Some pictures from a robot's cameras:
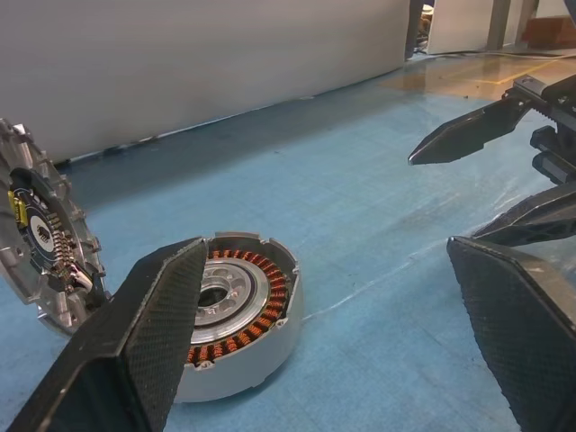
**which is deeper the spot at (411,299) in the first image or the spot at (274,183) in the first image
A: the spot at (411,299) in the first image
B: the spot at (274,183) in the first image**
B: the spot at (274,183) in the first image

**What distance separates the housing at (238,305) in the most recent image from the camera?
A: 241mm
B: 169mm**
B: 169mm

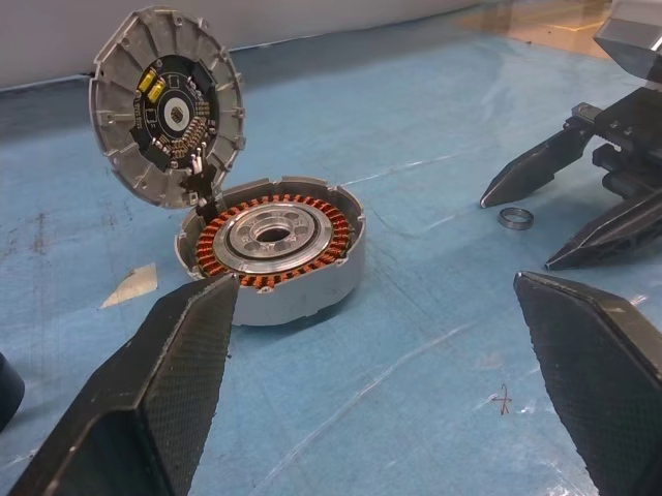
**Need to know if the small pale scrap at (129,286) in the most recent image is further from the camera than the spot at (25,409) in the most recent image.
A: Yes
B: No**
A: Yes

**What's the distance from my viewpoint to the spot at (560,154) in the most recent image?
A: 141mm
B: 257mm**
B: 257mm

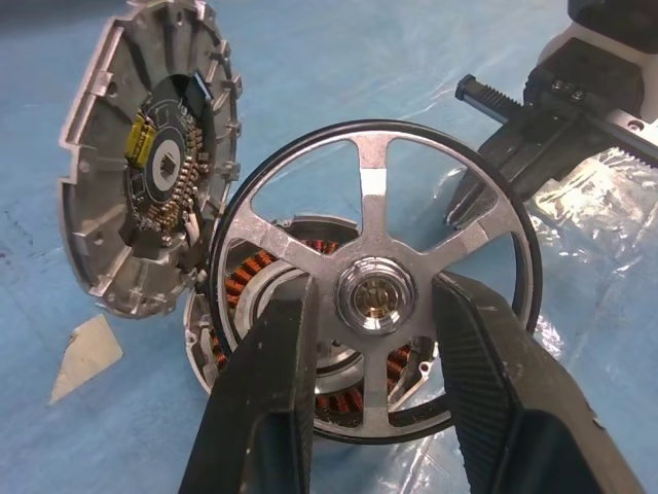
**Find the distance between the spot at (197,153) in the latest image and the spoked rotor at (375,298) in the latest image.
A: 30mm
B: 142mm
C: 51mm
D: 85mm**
D: 85mm

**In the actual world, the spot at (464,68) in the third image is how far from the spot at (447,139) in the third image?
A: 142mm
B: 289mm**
B: 289mm

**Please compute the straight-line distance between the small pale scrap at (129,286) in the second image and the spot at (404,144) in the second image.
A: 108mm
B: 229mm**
B: 229mm

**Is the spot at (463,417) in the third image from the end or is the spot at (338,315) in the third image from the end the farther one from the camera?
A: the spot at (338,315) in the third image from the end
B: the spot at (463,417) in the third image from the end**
A: the spot at (338,315) in the third image from the end

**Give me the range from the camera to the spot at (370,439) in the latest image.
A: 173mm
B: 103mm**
B: 103mm

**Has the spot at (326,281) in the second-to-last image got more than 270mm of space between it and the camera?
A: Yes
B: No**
B: No

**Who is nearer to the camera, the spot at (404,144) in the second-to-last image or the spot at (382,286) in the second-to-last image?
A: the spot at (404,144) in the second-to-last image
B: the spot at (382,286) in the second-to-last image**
B: the spot at (382,286) in the second-to-last image

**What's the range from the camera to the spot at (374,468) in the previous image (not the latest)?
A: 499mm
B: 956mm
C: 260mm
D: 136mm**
D: 136mm

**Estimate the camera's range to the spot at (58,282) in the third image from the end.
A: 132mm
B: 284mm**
A: 132mm

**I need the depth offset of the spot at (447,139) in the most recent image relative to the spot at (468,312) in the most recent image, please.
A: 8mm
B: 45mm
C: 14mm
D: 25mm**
D: 25mm

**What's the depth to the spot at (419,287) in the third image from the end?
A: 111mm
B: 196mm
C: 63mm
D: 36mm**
B: 196mm

